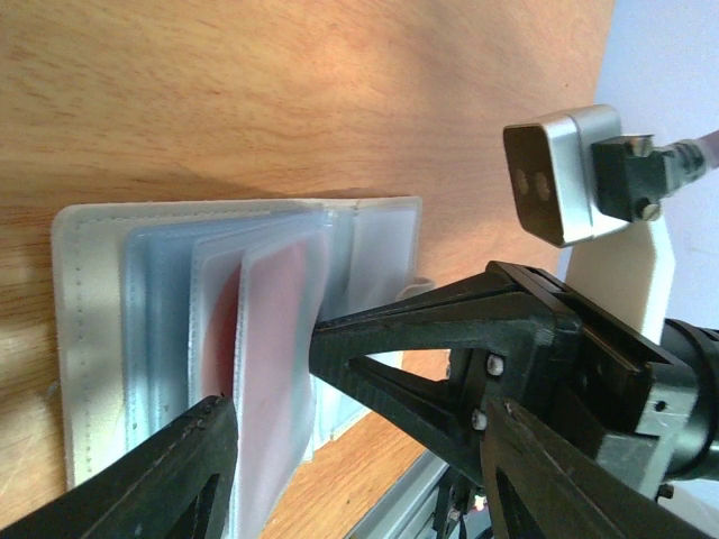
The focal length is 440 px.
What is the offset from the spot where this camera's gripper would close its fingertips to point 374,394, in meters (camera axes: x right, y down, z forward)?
(0.006, 0.011, 0.058)

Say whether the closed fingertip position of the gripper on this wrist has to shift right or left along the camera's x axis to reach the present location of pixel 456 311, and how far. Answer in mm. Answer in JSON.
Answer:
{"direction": "right", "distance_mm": 33}

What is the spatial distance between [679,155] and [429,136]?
10.8 cm

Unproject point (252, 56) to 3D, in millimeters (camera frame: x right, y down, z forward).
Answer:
(-28, -56, 117)

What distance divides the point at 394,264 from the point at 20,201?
0.147 meters

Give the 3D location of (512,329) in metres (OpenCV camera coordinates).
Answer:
(0.048, 0.019, 0.133)

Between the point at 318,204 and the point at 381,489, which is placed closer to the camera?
the point at 318,204

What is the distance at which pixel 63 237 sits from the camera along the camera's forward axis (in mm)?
87

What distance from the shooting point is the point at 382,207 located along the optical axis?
0.185m

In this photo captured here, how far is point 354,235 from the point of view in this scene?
0.170 meters

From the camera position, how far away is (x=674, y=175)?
0.123m

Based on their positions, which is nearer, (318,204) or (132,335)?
(132,335)

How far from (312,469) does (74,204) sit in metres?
0.148

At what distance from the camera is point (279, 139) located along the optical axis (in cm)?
13.1

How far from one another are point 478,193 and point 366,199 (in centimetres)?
13.1

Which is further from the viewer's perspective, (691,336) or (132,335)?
(691,336)

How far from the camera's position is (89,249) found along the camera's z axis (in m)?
0.091

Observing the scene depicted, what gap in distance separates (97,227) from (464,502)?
15.24 inches

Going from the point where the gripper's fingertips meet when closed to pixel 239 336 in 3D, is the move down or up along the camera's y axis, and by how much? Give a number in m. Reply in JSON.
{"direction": "up", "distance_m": 0.017}

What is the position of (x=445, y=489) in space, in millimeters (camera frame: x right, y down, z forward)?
(73, 181, 356)

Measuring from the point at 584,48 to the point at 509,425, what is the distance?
49.7 cm

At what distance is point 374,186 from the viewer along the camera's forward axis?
0.592 feet

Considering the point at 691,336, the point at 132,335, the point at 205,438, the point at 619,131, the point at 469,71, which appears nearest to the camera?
the point at 205,438

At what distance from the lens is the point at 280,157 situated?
0.133 metres

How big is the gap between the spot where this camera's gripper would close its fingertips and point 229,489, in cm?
3.0

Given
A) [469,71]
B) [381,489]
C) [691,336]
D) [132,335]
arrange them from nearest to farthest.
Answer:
[132,335] < [691,336] < [469,71] < [381,489]

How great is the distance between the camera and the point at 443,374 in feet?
1.004
